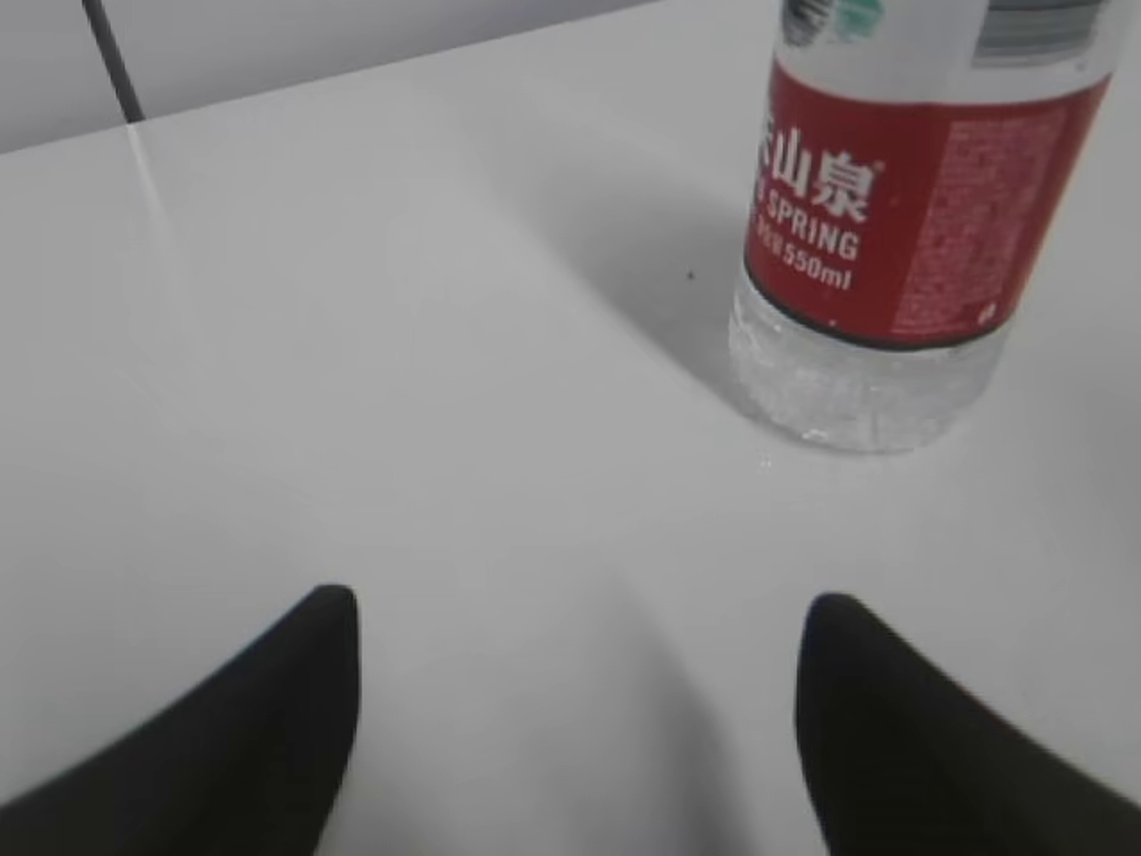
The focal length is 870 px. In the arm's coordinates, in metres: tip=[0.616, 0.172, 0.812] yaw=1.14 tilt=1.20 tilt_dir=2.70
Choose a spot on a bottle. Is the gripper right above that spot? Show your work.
Bottle: pixel (901, 232)
Where the gripper would land: (582, 743)
Error right in the image ≈ 0.048 m
Error up in the image ≈ 0.057 m
Image right, in the arm's axes = (cos(yaw), sin(yaw)) = (cos(1.14), sin(1.14)) = (0.418, 0.909)
Image up, in the arm's axes = (-sin(yaw), cos(yaw)) = (-0.909, 0.418)
Move = error right × image right + error up × image up = 0.048 × (0.418, 0.909) + 0.057 × (-0.909, 0.418) = (-0.032, 0.067) m
Goal = tip + move = (0.616, 0.172) + (-0.032, 0.067) = (0.584, 0.239) m
Distance to move = √((-0.032)² + 0.067²) = 0.074 m
Lined up (within 0.02 m)? 0.074 ≥ 0.02, so no
